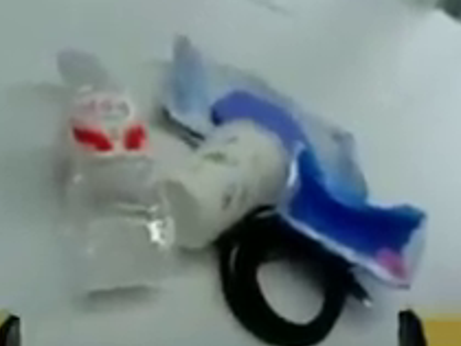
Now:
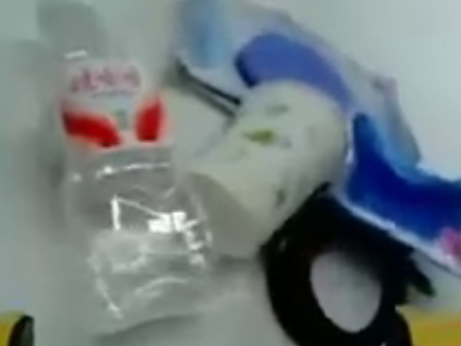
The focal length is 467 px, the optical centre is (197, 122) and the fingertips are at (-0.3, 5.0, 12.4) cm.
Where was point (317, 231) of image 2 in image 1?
[266, 241]
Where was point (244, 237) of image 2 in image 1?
[198, 231]
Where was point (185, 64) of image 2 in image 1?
[168, 109]
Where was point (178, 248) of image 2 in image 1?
[149, 231]
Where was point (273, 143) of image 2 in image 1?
[223, 162]
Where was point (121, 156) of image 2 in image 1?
[112, 162]
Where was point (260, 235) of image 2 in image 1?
[210, 231]
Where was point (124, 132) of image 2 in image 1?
[115, 142]
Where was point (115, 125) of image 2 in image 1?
[109, 137]
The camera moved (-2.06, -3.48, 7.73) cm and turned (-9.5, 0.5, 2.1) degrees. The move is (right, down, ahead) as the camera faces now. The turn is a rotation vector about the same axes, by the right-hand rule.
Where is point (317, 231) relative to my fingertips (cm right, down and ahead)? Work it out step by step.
Match in image 1: (266, 241)
Lens distortion: small
Without the rotation = (266, 241) rotated by (9.5, -0.5, -2.1) degrees = (263, 159)
Disparity in y = 159 - 231 = -72 px
Pixels from centre = 159 - 122 = 37 px
Depth = (focal length × move down - pixels from centre × move ahead) / disparity = (467 × (-3.48) - 37 × 7.73) / (-72) = (-1625.16 - 286.01) / (-72) = -1911.17 / (-72) = 26.5 cm
Right of the camera ≈ 7.0 cm
Down from the camera ≈ 6.5 cm
Offset = (right, down, depth) - fingertips = (7.0, 6.5, 26.5) - (-0.3, 5.0, 12.4) = (7.3, 1.5, 14.1) cm
Between the fingers? no
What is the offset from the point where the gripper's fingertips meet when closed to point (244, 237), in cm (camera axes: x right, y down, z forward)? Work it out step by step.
Match in image 1: (198, 231)
Lens distortion: small
Without the rotation = (198, 231) rotated by (9.5, -0.5, -2.1) degrees = (196, 152)
Disparity in y = 152 - 237 = -85 px
Pixels from centre = 152 - 122 = 30 px
Depth = (focal length × move down - pixels from centre × move ahead) / disparity = (467 × (-3.48) - 30 × 7.73) / (-85) = (-1625.16 - 231.9) / (-85) = -1857.06 / (-85) = 21.8 cm
Right of the camera ≈ 2.3 cm
Down from the camera ≈ 5.6 cm
Offset = (right, down, depth) - fingertips = (2.3, 5.6, 21.8) - (-0.3, 5.0, 12.4) = (2.6, 0.6, 9.4) cm
Between the fingers? no
